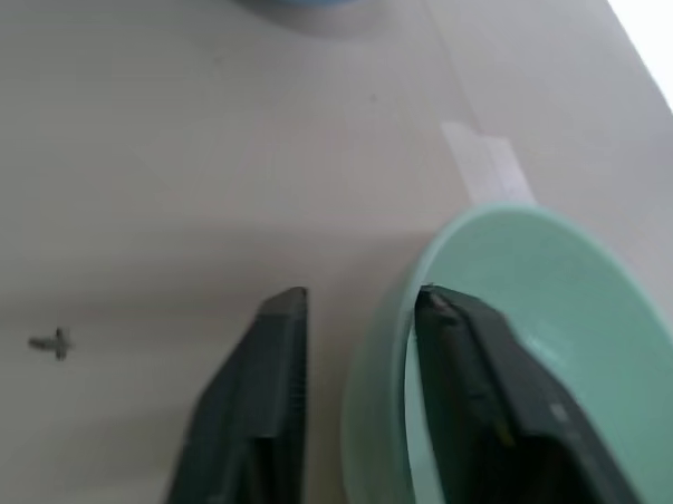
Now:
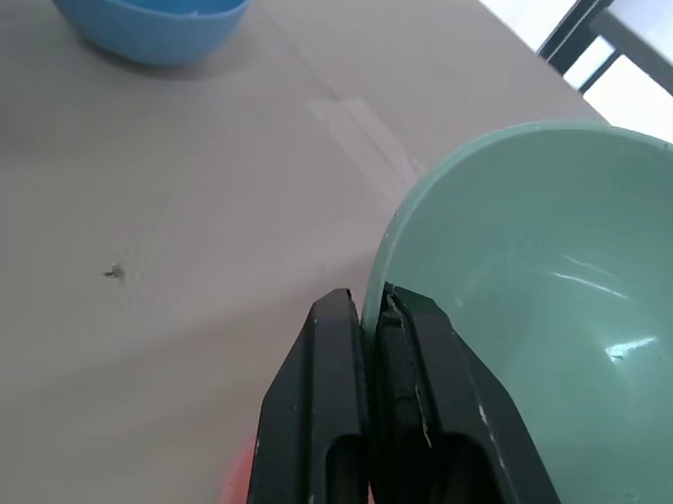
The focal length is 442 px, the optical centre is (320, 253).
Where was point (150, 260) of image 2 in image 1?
[128, 337]
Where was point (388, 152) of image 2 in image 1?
hidden
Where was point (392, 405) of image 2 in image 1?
on the gripper
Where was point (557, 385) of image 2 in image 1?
out of view
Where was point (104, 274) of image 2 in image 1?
[31, 350]
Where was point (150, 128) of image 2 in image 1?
[209, 99]
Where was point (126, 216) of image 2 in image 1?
[117, 241]
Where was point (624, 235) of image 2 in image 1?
out of view
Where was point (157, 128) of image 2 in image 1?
[221, 102]
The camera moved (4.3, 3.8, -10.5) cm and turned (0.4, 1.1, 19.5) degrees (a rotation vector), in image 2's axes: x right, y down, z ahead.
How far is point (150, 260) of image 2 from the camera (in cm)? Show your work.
Match in image 1: (128, 337)
Lens distortion: small
Corrected for the turn = (128, 337) rotated by (-0.4, -1.1, -19.5) degrees = (158, 402)
Shift in y = 402 - 260 = 142 px
Pixels from centre = 402 - 253 = 149 px
Depth = (focal length * move down - pixels from centre * move ahead) / shift = (442 * 3.8 - 149 * (-10.5)) / 142 = (1679.6 - (-1564.5)) / 142 = 3244.1 / 142 = 22.8 cm
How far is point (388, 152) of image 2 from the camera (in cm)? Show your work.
Match in image 1: hidden, so can't triangulate
Estimated depth: about 35.6 cm
